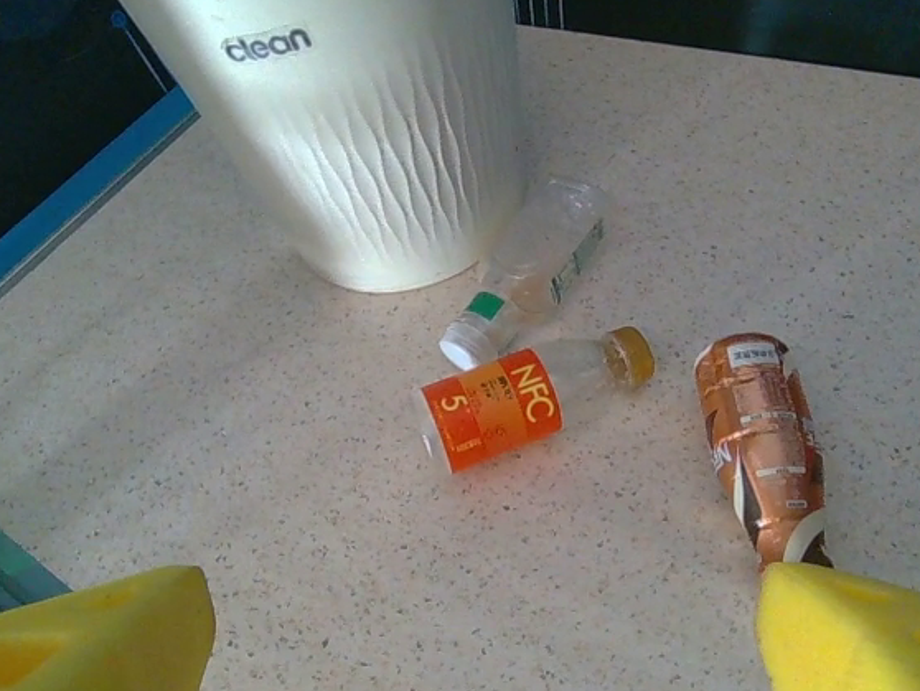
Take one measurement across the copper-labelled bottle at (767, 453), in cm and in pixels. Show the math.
Real size ≈ 5.6 cm
Opposite edges: (715, 466), (814, 443)
Apparent size = sqrt((814 - 715)^2 + (466 - 443)^2) = 102 px
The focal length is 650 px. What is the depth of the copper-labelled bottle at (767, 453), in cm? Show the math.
Depth = focal length * real size / apparent size = 650 * 5.6 / 102 = 35.7 cm
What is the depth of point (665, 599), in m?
0.366
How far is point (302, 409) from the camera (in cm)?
48.6
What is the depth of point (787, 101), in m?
0.579
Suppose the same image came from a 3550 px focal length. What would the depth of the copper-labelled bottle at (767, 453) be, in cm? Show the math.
Depth = focal length * real size / apparent size = 3550 * 5.6 / 102 = 194.9 cm
